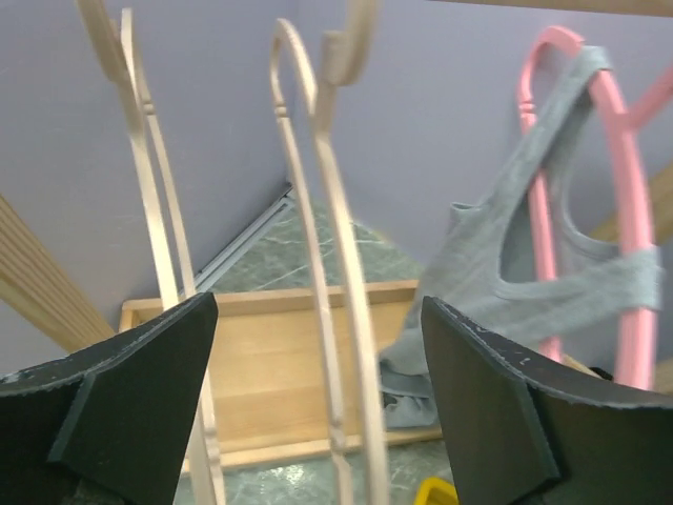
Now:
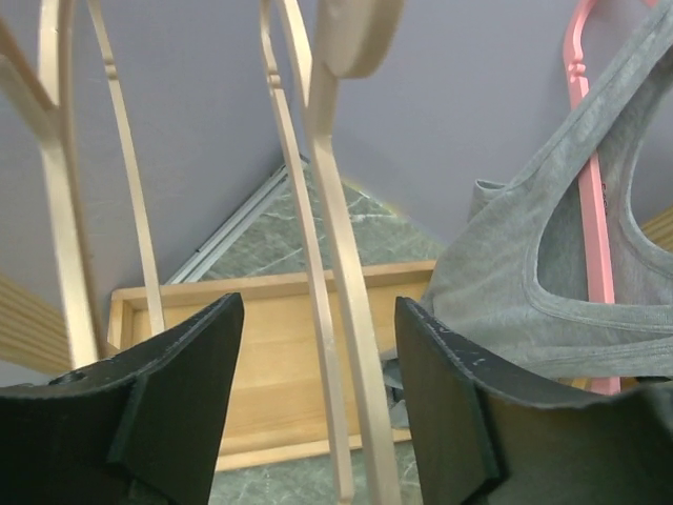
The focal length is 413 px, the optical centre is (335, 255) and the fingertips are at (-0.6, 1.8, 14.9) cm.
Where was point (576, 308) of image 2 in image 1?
[526, 289]
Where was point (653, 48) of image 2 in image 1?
[574, 88]
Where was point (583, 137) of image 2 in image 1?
[529, 157]
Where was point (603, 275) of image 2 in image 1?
[546, 262]
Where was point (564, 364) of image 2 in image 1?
[519, 335]
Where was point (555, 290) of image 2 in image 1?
[513, 281]
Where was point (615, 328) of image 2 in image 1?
[553, 298]
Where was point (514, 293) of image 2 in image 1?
[482, 289]
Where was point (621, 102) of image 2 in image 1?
[555, 129]
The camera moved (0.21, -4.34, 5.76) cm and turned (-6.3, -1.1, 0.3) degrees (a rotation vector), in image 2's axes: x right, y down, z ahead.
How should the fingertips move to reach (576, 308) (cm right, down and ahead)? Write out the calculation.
In image 1: (526, 289)
Lens distortion: small
Corrected for the turn = (526, 289) rotated by (6.3, 1.1, -0.3) degrees = (535, 243)
Disparity in y = 243 - 308 = -65 px
Pixels from centre = 243 - 255 = -12 px
Depth = (focal length × move down - pixels from centre × move ahead) / disparity = (413 × (-4.34) - (-12) × 5.76) / (-65) = (-1792.42 - (-69.12)) / (-65) = -1723.3 / (-65) = 26.5 cm
Right of the camera ≈ 15.7 cm
Down from the camera ≈ 3.5 cm
From the fingertips = (right, down, depth) - fingertips = (15.7, 3.5, 26.5) - (-0.6, 1.8, 14.9) = (16.3, 1.7, 11.6) cm
Would the fingertips close on that exact spot? no
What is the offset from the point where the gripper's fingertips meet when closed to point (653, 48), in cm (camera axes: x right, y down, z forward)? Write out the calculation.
In image 1: (574, 88)
Lens distortion: small
Corrected for the turn = (574, 88) rotated by (6.3, 1.1, -0.3) degrees = (597, 29)
Disparity in x = 597 - 653 = -56 px
Pixels from centre = 597 - 335 = 262 px
Depth = (focal length × move right - pixels from centre × move ahead) / disparity = (413 × 0.21 - 262 × 5.76) / (-56) = (86.73 - 1509.12) / (-56) = -1422.39 / (-56) = 25.4 cm
Right of the camera ≈ 19.8 cm
Down from the camera ≈ -12.8 cm
From the fingertips = (right, down, depth) - fingertips = (19.8, -12.8, 25.4) - (-0.6, 1.8, 14.9) = (20.4, -14.6, 10.5) cm
Would the fingertips close on that exact spot? no
